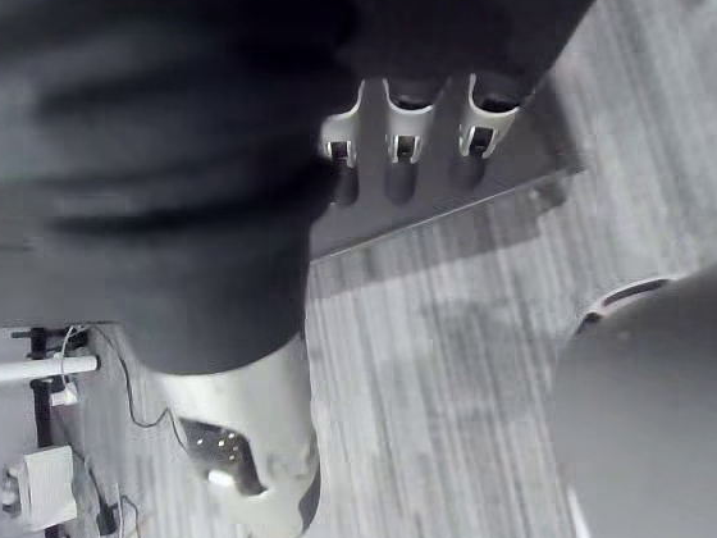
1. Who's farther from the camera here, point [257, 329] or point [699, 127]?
Point [699, 127].
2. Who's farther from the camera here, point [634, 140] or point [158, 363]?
Point [634, 140].
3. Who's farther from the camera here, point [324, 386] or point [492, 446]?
Point [324, 386].
